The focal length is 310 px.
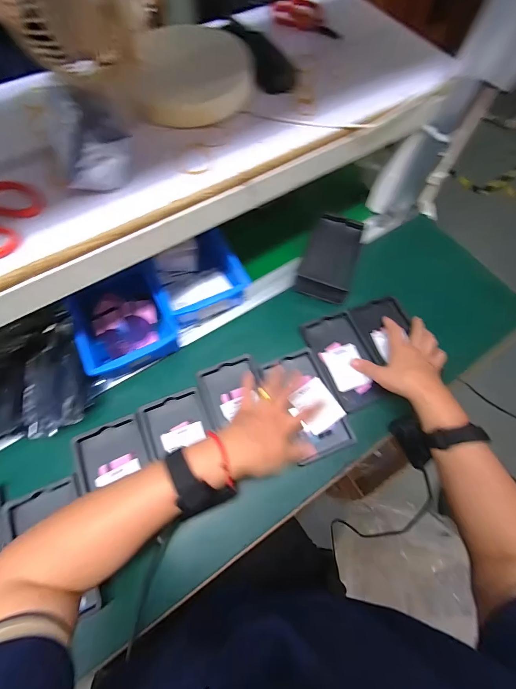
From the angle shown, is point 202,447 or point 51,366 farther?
point 51,366

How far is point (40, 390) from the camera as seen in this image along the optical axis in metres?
0.43

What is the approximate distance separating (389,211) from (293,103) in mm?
305

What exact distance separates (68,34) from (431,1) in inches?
91.37

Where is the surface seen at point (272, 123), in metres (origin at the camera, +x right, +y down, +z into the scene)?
(0.018, -0.277, 0.388)

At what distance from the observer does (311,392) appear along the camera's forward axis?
478 mm

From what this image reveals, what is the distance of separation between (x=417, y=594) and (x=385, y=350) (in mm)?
880

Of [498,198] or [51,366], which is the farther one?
[498,198]

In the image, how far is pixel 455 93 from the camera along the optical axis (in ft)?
1.41

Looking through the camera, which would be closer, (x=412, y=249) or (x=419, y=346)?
(x=419, y=346)

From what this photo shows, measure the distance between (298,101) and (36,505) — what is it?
0.63 meters

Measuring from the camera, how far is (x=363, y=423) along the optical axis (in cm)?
47.6

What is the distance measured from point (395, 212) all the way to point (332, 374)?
0.36 meters

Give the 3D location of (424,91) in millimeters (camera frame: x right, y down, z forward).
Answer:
(223, -339, 414)

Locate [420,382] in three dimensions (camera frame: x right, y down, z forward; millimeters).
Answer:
(224, 53, 424)

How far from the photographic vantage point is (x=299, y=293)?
54.7 cm

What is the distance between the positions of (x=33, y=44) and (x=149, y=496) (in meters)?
0.48

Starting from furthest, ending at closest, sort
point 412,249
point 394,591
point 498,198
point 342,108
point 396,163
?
1. point 498,198
2. point 394,591
3. point 412,249
4. point 396,163
5. point 342,108

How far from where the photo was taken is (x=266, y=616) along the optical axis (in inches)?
11.34

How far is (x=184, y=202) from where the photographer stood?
13.46 inches

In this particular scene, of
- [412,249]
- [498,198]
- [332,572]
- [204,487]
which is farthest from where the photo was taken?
[498,198]

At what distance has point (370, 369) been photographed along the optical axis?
0.48m

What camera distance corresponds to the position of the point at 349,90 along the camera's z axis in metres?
0.41
